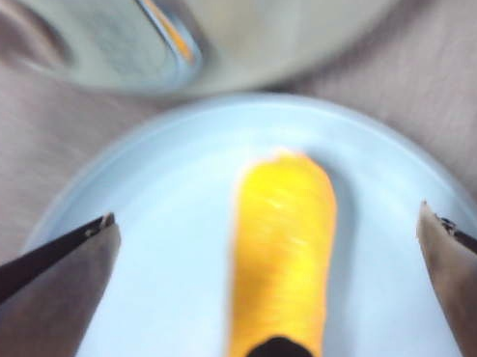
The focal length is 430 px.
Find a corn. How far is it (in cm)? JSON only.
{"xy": [283, 249], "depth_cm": 16.9}
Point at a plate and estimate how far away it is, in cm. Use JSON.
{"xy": [159, 202], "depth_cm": 21.1}
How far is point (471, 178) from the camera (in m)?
0.20
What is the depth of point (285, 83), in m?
0.23
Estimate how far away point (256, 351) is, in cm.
16.0
